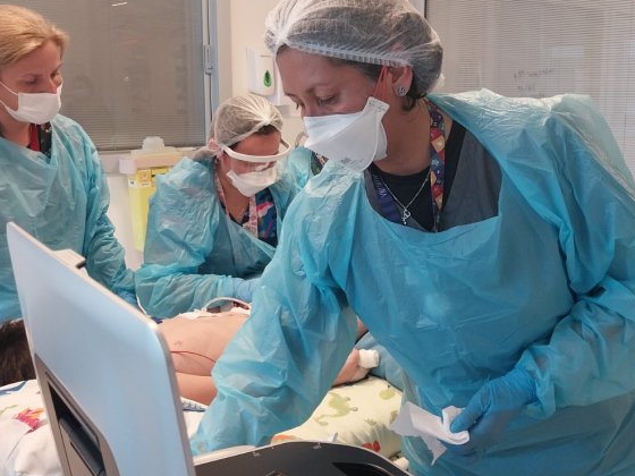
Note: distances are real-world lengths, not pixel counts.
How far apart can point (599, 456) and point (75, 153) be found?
1.56 meters

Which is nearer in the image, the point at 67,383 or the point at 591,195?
the point at 67,383

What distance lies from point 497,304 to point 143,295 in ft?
4.82

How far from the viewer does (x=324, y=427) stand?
1.68 m

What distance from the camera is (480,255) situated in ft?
3.60

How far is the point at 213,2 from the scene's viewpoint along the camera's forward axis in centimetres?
343

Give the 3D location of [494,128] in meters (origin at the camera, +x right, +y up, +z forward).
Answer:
(0.26, 0.16, 1.12)

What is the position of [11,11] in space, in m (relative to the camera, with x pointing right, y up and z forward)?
(-0.77, 0.57, 1.92)

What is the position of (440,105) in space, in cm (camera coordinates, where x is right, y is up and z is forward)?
(19, 21, 119)

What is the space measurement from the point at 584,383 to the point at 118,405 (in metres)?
0.77

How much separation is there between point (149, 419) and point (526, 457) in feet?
2.87

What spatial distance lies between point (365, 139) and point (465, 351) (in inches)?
14.0

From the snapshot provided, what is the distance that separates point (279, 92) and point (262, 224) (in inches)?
50.6

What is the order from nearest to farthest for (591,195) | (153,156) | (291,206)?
(591,195) → (291,206) → (153,156)

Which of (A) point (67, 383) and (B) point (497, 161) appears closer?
(A) point (67, 383)

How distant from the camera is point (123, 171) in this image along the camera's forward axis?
3.21 m

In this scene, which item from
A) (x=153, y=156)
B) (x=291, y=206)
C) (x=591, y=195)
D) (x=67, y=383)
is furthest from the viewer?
(x=153, y=156)

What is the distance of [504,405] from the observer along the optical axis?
1.07 m

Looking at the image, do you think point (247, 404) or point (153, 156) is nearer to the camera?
point (247, 404)

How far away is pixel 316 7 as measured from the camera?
1114 mm

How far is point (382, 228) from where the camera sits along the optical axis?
1173 mm

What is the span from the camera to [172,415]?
1.52 ft

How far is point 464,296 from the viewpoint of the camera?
1.12 m
